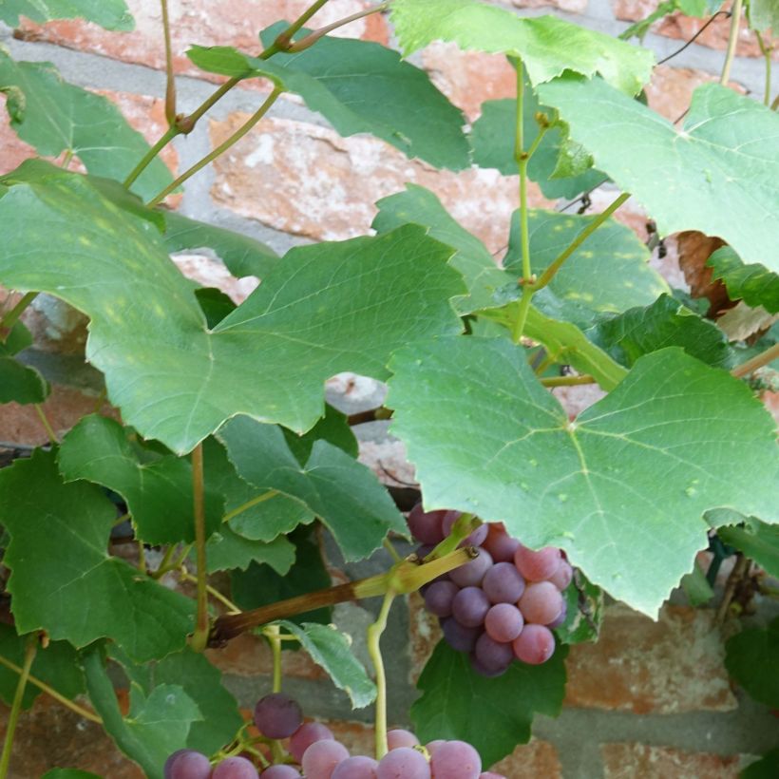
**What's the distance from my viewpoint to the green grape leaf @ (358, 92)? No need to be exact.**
70 centimeters

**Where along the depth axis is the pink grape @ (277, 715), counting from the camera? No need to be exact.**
65 centimeters

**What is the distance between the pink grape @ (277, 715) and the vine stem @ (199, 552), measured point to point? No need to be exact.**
8 centimeters

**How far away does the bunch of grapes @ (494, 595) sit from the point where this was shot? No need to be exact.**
70 centimeters

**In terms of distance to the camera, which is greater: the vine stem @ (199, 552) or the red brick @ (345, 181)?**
The red brick

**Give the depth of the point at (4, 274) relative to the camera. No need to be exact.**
52 centimeters

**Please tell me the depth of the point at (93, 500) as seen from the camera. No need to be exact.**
67 centimeters

